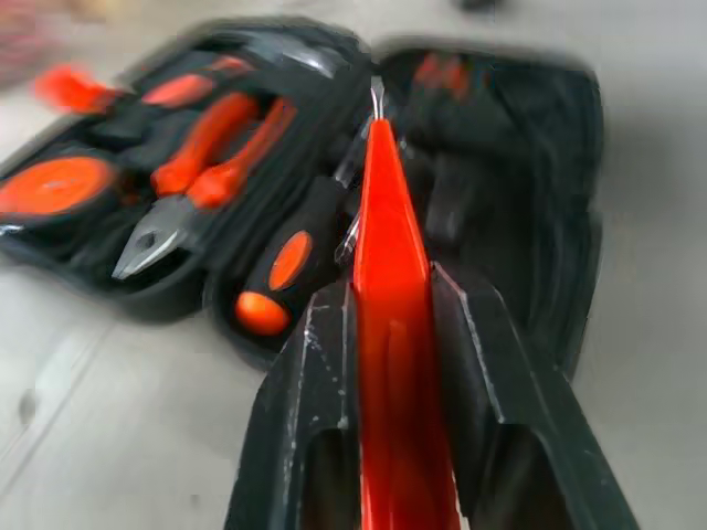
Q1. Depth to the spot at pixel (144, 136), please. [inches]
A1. 9.5 in

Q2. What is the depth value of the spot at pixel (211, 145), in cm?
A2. 23.3 cm

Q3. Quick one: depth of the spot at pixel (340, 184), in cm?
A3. 21.2 cm

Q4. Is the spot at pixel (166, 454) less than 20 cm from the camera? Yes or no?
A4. Yes

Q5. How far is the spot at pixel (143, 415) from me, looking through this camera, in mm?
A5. 162 mm

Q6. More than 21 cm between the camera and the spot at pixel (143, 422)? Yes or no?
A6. No

